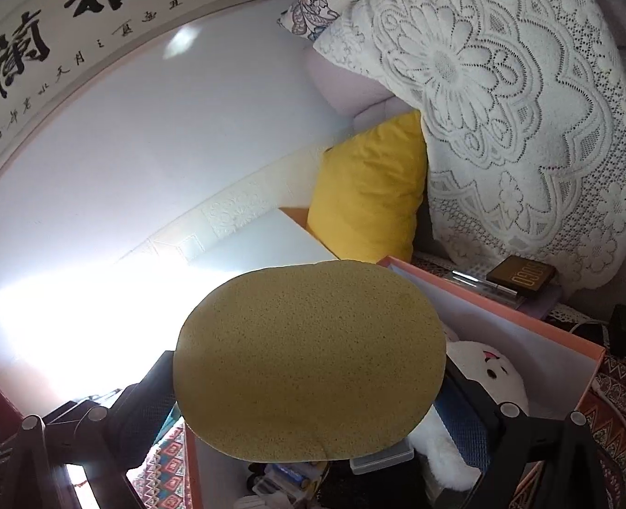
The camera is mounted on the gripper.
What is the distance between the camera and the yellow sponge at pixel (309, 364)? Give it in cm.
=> 8.1 centimeters
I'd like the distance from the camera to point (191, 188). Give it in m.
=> 0.711 meters
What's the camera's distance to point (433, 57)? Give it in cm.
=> 31.1 centimeters
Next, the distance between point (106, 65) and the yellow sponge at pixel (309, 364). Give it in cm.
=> 95.9 centimeters
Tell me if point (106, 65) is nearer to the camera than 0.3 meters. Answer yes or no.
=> No
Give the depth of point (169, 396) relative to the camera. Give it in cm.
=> 8.2 centimeters
